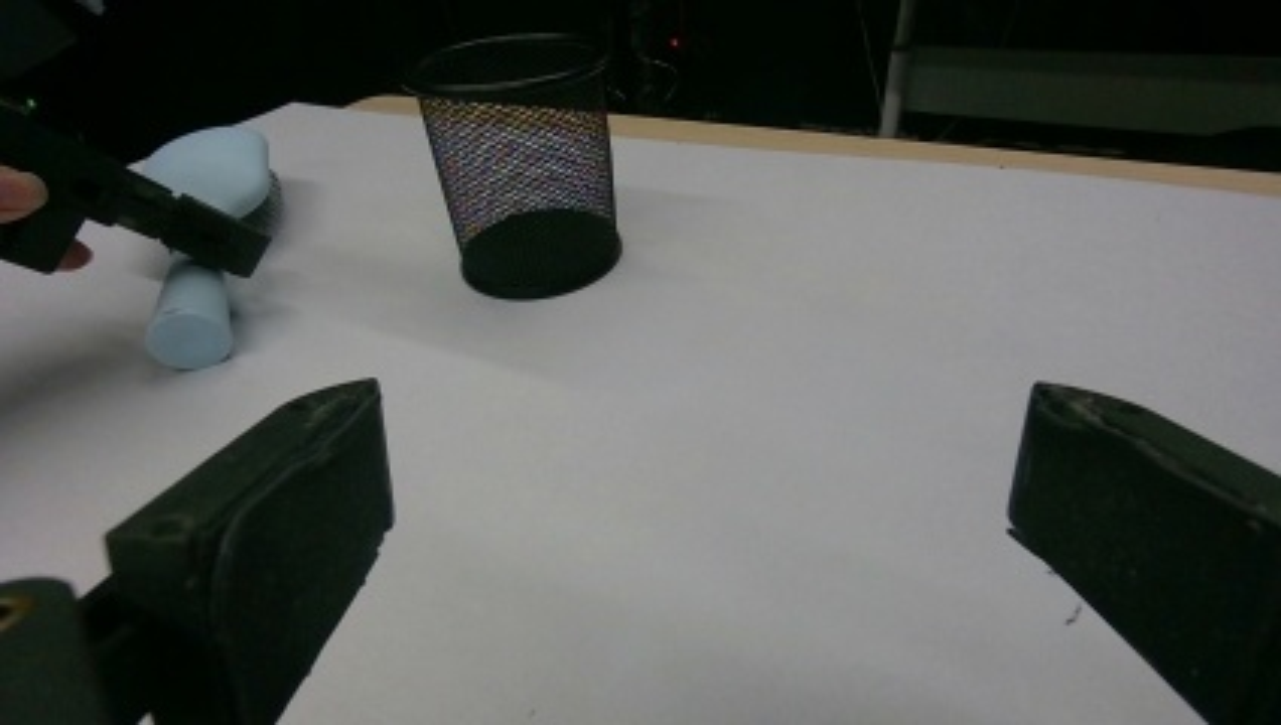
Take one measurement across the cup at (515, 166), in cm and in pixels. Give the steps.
True span ≈ 7.6 cm
Edges: (440, 173), (612, 159)
Span in pixels = √((612 - 440)² + (173 - 159)²) = 173 px
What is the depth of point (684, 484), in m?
0.215
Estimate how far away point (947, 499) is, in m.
0.201
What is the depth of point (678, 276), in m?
0.315
